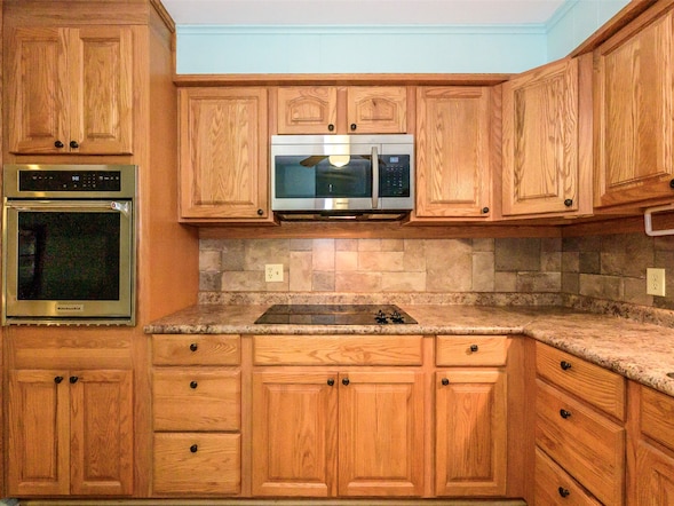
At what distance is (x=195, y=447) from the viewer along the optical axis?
5.58 feet

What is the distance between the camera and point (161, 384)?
1713 mm

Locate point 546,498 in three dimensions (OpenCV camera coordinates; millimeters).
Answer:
(874, 1027, 1603)

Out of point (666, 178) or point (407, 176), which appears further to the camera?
point (407, 176)

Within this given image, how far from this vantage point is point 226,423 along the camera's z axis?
5.63ft

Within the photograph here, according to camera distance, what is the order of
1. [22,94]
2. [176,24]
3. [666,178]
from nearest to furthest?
1. [666,178]
2. [22,94]
3. [176,24]

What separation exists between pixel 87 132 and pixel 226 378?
4.28 ft

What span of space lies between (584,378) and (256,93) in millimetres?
1956

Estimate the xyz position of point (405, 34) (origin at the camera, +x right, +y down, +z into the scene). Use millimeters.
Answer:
(411, -1313, 2285)

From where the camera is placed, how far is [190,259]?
2.21 meters

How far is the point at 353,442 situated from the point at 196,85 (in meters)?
1.97

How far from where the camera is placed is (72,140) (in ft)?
5.61

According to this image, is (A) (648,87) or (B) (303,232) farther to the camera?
(B) (303,232)

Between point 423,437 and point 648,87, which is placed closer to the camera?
point 648,87

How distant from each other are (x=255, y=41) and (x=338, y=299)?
164cm

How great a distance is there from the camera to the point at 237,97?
6.60 feet

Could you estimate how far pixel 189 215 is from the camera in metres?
2.02

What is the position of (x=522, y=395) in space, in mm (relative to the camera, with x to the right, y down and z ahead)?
(843, 649, 1743)

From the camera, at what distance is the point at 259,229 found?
230 centimetres

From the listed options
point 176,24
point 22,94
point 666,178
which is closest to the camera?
point 666,178

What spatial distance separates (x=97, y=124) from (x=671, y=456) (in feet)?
7.89

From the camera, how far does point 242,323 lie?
70.1 inches

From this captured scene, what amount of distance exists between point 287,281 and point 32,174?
137 cm
